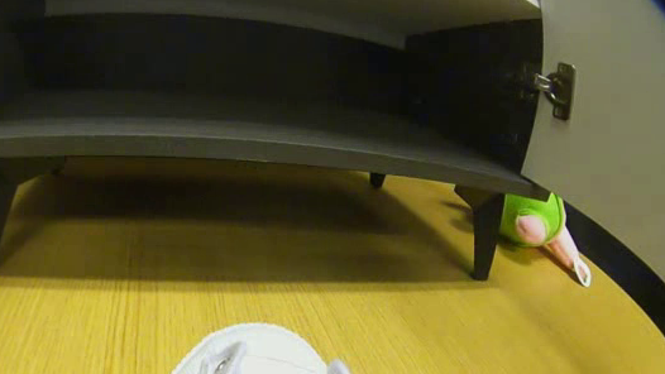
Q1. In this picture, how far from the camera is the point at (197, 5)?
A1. about 42.2 centimetres

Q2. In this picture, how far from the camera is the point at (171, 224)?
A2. about 35.1 centimetres

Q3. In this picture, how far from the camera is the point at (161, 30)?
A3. about 41.8 centimetres

